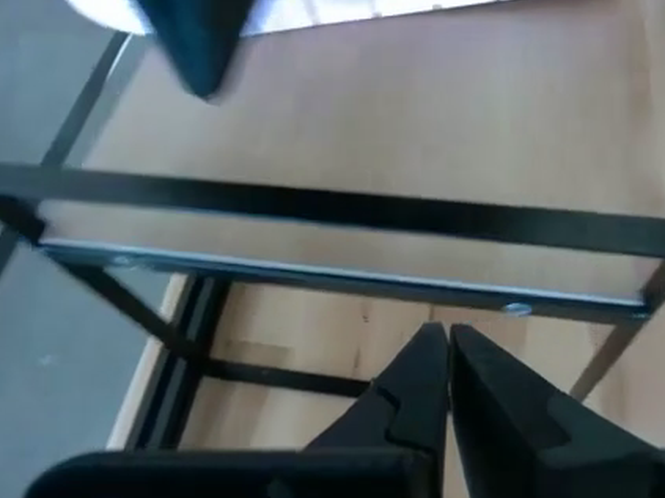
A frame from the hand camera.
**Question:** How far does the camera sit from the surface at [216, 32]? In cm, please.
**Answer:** Roughly 14.4 cm

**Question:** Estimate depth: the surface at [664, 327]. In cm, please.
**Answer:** Roughly 27.0 cm

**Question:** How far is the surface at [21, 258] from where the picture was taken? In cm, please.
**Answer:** Roughly 151.8 cm

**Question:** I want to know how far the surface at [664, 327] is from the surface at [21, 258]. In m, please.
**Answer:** Roughly 1.625 m

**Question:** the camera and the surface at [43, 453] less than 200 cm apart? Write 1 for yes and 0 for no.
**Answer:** 1

